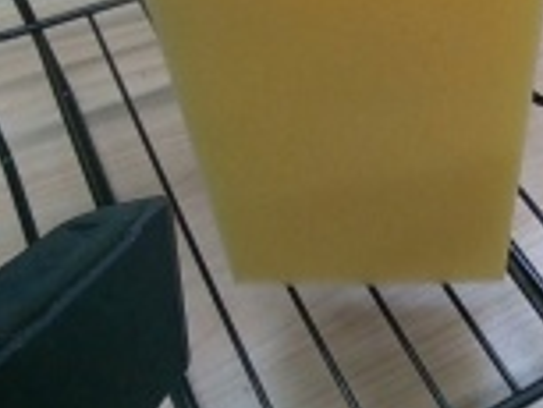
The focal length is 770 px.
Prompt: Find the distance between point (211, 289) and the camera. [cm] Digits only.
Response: 24.3

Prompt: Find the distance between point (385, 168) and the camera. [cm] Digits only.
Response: 16.2

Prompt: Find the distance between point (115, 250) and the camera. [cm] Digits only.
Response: 8.3

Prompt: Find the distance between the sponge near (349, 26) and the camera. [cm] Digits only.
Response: 13.5

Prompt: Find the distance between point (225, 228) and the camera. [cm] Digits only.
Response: 18.4

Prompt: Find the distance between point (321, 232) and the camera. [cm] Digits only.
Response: 18.1

